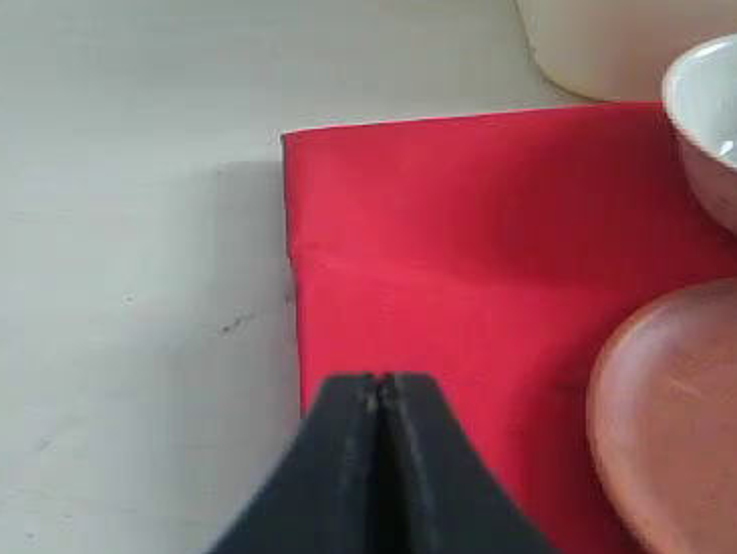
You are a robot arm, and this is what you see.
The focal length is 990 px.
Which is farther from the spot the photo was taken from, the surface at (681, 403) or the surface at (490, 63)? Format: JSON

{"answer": "surface at (490, 63)"}

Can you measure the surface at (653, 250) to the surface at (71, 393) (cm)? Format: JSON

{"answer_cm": 22.6}

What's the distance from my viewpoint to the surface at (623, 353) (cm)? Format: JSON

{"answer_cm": 33.2}

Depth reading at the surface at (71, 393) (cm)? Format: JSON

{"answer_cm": 35.6}

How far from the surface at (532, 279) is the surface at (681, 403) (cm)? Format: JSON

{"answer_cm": 8.1}

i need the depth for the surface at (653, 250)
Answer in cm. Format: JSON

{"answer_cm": 39.3}

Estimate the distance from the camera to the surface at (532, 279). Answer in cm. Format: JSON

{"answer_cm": 38.4}

